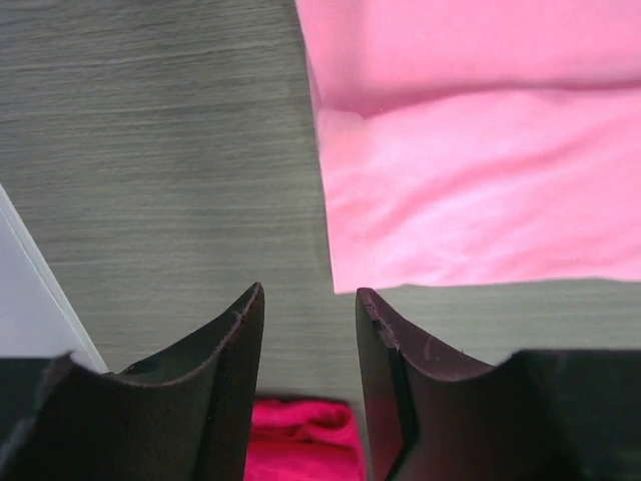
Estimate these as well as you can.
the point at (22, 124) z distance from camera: 21.6cm
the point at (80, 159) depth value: 22.5cm
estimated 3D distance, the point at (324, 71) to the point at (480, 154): 9.2cm
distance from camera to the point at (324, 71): 18.7cm
